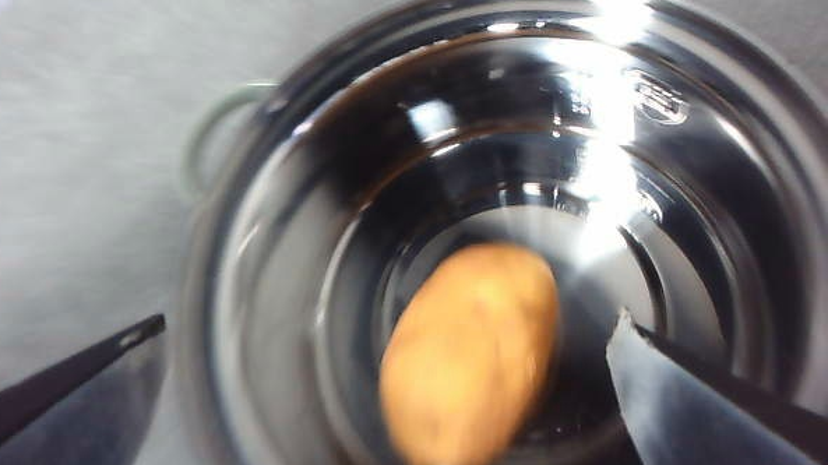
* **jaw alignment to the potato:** Right: 1 inch and down: 2 inches.
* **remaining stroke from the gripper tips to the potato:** 3 inches.
